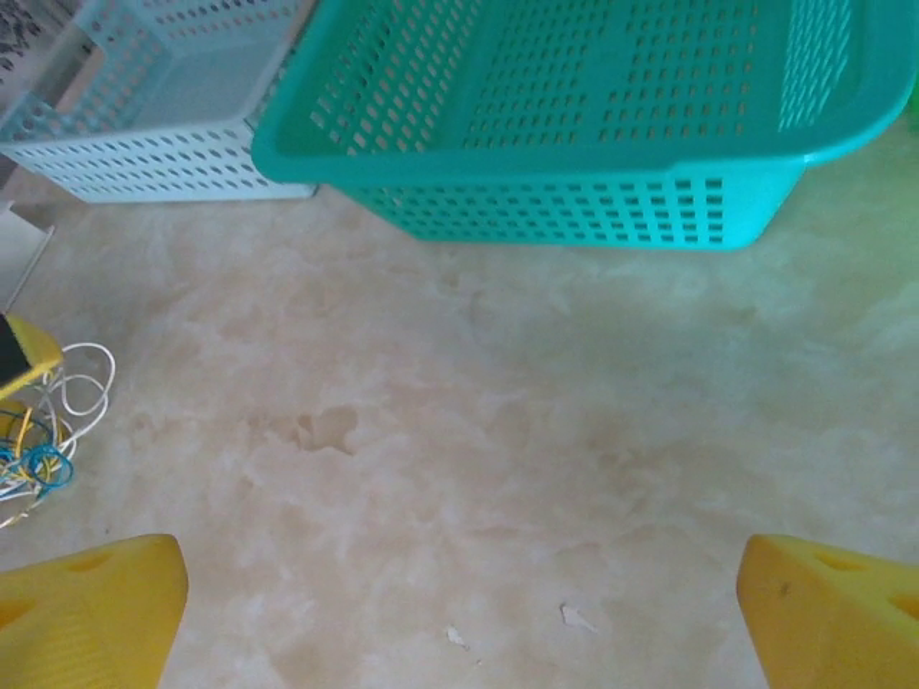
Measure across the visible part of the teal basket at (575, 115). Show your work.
Physical size ≈ 25.4 cm
Edges: (259, 124), (889, 124)
Size in pixels = 889 − 259 = 630 px
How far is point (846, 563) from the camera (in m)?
0.079
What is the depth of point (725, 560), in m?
0.219
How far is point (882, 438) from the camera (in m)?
0.218
